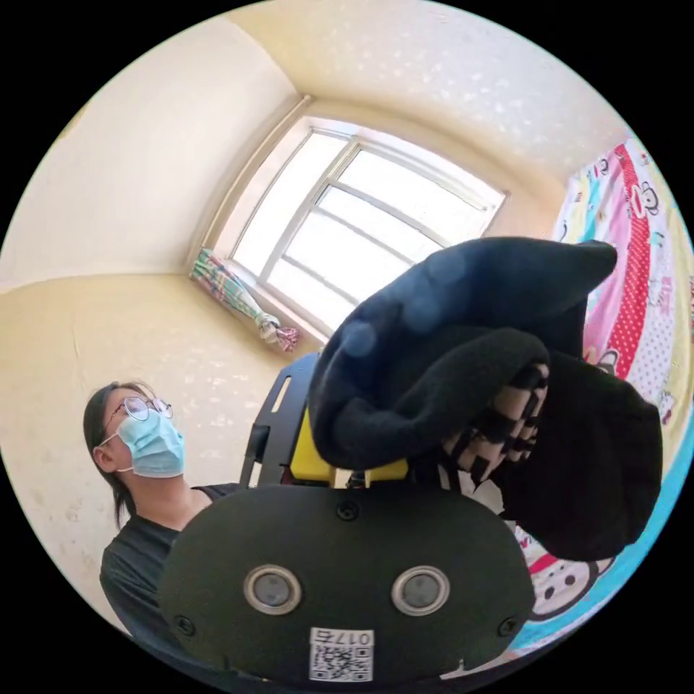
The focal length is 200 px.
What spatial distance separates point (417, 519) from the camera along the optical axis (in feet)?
0.133

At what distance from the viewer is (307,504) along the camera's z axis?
44mm

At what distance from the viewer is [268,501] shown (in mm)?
45

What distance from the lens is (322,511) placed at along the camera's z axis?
1.69 inches

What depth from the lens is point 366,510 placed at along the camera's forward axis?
0.043m

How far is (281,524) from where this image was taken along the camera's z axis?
1.56 inches

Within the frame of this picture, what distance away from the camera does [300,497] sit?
1.81 inches

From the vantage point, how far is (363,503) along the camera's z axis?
4.5cm
